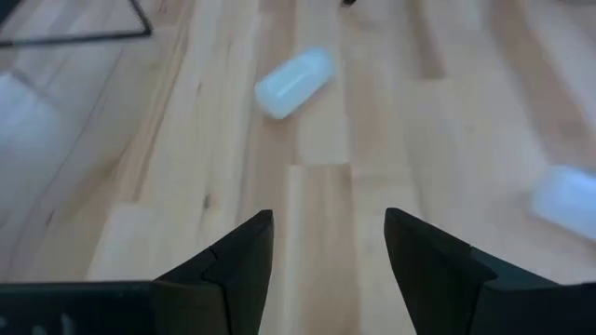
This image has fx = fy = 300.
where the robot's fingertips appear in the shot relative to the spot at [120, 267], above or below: Above
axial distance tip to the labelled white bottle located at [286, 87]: 0.139 m
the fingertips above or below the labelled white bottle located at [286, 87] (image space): Below
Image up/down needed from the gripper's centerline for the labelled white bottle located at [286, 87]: Up
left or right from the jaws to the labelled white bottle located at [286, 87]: Left
